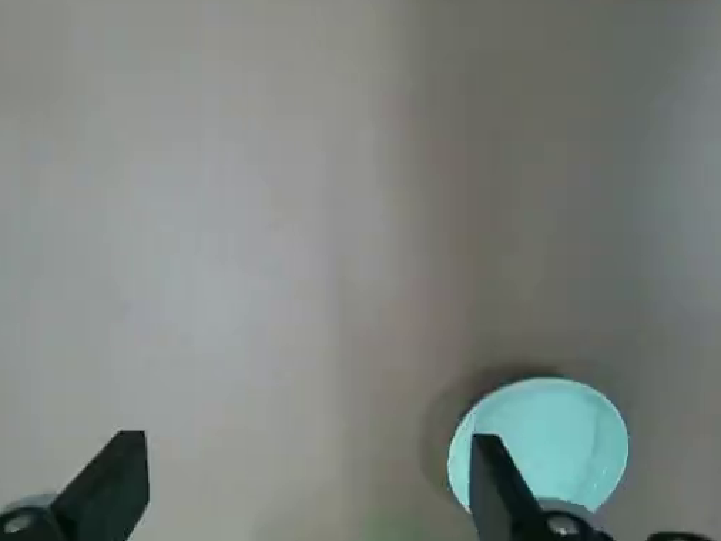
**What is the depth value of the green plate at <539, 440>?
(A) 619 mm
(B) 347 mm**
A

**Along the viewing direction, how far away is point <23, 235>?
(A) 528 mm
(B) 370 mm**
A

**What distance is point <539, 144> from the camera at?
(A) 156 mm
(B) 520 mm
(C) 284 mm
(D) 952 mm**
B

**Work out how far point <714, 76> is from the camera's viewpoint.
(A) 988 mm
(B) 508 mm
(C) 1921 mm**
B

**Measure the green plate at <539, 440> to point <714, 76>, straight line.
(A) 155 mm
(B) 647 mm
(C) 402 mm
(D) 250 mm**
C

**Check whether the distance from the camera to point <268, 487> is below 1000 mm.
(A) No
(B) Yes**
B

